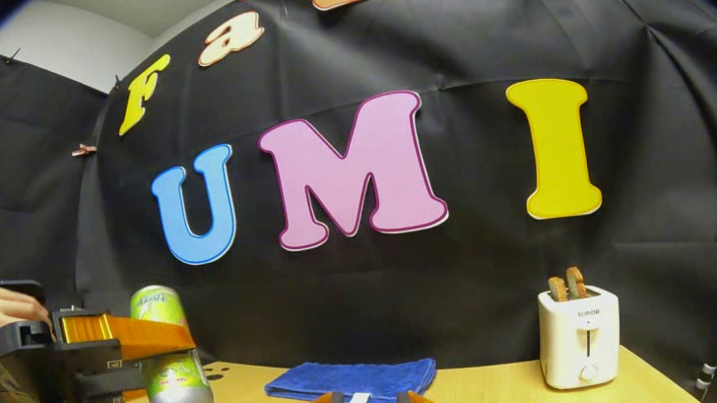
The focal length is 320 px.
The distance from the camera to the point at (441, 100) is 0.626 meters.
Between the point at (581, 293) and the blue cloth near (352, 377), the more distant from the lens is the blue cloth near (352, 377).
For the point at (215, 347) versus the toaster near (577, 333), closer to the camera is the toaster near (577, 333).
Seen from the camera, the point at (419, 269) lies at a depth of 0.622 meters.
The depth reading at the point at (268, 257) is 0.740 meters.
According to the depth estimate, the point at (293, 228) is 0.718 meters from the camera.
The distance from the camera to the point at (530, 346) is 0.524 meters.
